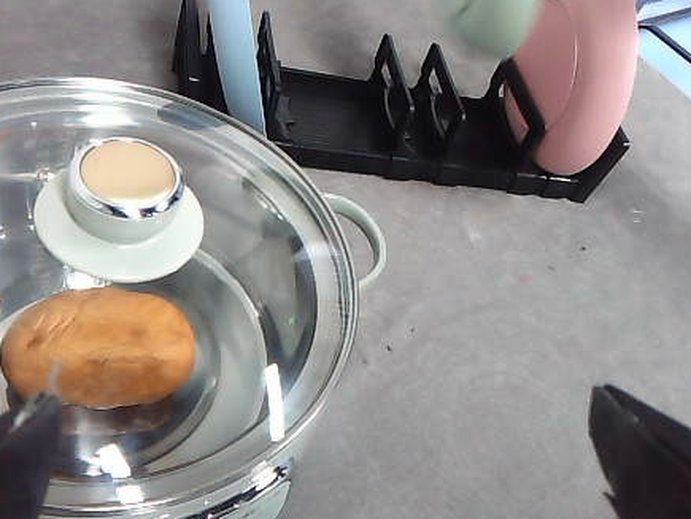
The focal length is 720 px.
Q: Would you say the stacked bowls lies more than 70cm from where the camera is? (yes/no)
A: The camera can't see the stacked bowls from here.
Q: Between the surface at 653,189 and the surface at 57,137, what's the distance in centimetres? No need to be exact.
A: 62cm
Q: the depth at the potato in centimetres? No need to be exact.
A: 36cm
